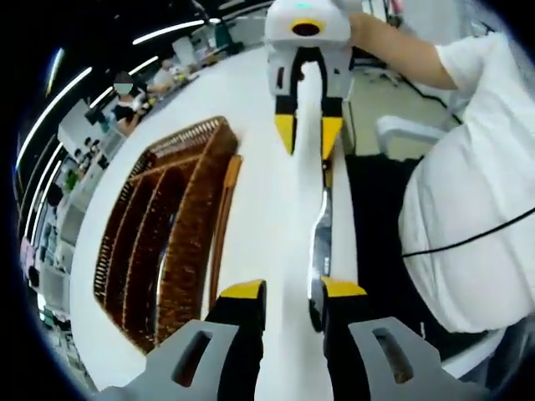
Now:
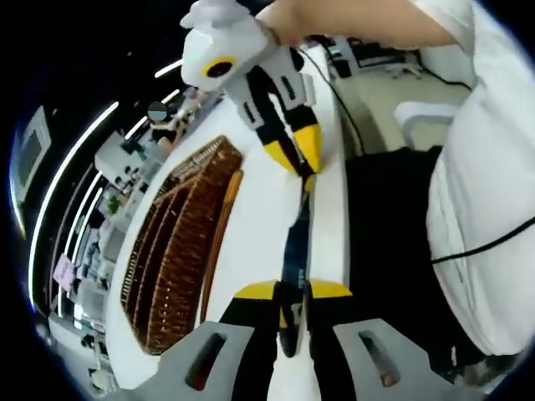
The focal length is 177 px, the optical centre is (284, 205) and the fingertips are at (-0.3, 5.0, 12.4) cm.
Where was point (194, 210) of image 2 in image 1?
[195, 193]
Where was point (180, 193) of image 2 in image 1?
[169, 172]
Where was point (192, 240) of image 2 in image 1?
[192, 226]
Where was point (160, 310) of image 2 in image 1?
[166, 308]
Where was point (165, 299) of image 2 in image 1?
[168, 293]
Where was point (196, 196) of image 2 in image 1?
[197, 178]
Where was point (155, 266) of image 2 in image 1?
[146, 255]
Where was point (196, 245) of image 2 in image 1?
[194, 232]
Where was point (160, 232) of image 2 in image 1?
[147, 216]
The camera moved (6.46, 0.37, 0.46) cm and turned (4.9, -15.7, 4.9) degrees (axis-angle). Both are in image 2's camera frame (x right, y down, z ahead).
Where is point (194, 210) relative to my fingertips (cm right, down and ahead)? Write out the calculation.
Same point in image 1: (195, 193)
Lens distortion: small
Corrected for the turn = (195, 193) rotated by (-4.9, 15.7, -4.9) degrees = (250, 214)
Disparity in x = 250 − 194 = 56 px
Pixels from centre = 250 − 284 = -34 px
Depth = (focal length × move right − pixels from centre × move ahead) / disparity = (177 × 6.46 − (-34) × 0.46) / 56 = (1143.42 − (-15.64)) / 56 = 1159.06 / 56 = 20.7 cm
Right of the camera ≈ -11.6 cm
Down from the camera ≈ 0.5 cm
From the fingertips = (right, down, depth) − fingertips = (-11.6, 0.5, 20.7) − (-0.3, 5.0, 12.4) = (-11.3, -4.5, 8.3) cm
Would closing now pinch that exact spot? no
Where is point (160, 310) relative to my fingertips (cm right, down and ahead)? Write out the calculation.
Same point in image 1: (166, 308)
Lens distortion: too large to triangulate
Depth by eye ≈ 13.1 cm
Right of the camera ≈ -13.3 cm
Down from the camera ≈ 11.3 cm
From the fingertips = (right, down, depth) − fingertips = (-13.3, 11.3, 13.1) − (-0.3, 5.0, 12.4) = (-13.0, 6.3, 0.7) cm
Would closing now pinch that exact spot? no
